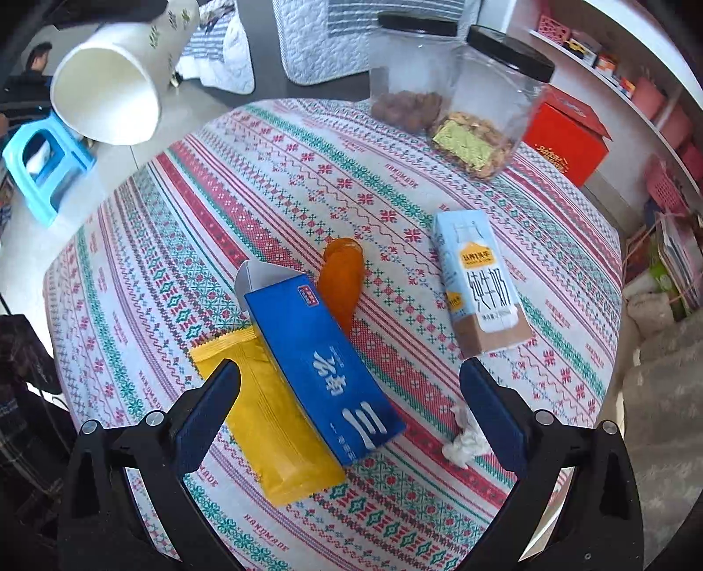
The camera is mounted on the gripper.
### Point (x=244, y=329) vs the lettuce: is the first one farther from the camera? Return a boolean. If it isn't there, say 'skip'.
skip

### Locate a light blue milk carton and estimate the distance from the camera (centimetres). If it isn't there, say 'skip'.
(x=481, y=281), 18 cm

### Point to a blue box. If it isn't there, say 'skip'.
(x=320, y=364)

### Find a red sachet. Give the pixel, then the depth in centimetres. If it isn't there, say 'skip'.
skip

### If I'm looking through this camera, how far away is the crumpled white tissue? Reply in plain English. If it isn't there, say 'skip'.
The crumpled white tissue sits 15 cm from the camera.

